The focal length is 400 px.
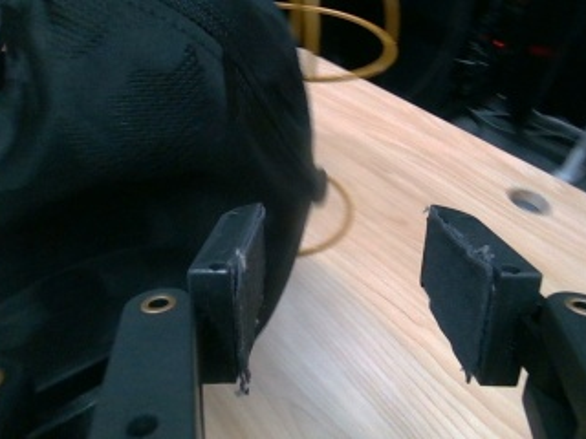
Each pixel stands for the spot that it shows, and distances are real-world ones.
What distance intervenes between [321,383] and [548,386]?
0.25 metres

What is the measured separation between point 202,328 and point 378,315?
11.34 inches

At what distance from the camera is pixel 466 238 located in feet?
0.27

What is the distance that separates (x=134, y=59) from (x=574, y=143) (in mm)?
2215

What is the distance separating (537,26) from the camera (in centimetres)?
175.1

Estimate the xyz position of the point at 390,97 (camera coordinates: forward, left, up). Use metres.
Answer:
(0.676, -0.168, 0.209)

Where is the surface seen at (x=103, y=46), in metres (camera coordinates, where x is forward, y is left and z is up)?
(0.131, 0.062, 0.057)

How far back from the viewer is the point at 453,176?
0.51 meters

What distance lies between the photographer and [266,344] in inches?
12.31

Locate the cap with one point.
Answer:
[83, 165]

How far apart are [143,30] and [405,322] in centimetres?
29.4

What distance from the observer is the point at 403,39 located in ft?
5.40

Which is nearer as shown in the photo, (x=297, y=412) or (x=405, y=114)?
(x=297, y=412)

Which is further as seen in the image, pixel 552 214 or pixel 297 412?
pixel 552 214

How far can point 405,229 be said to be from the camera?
1.398 feet

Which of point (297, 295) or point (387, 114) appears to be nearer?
point (297, 295)

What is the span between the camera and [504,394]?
296mm

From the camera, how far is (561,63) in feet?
4.81
